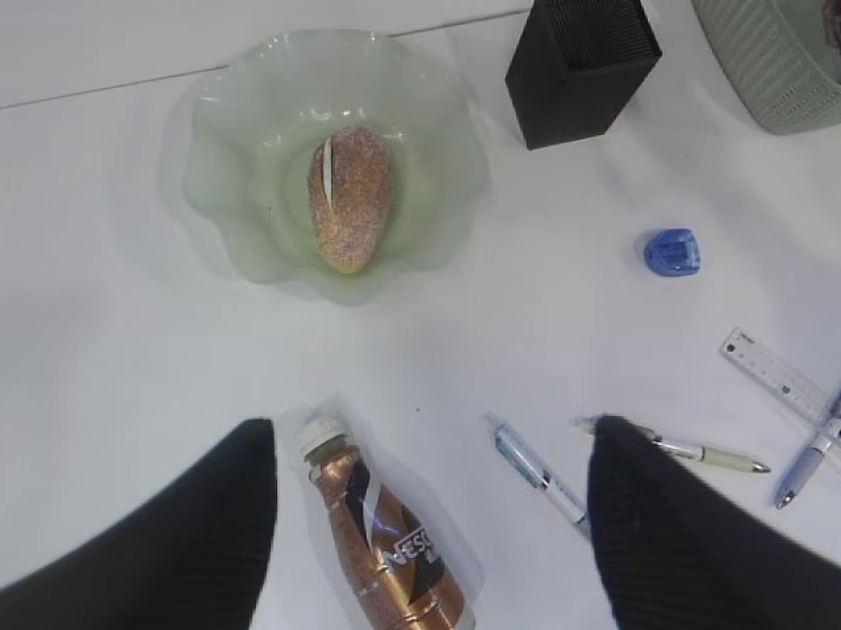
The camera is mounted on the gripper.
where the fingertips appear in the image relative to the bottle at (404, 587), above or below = Above.
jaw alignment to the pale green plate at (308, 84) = Left: 95 mm, then up: 43 mm.
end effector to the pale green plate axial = 436 mm.
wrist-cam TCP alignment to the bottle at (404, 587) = Left: 14 mm, then down: 229 mm.
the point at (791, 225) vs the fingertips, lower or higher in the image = Higher.
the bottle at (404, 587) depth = 386 mm.
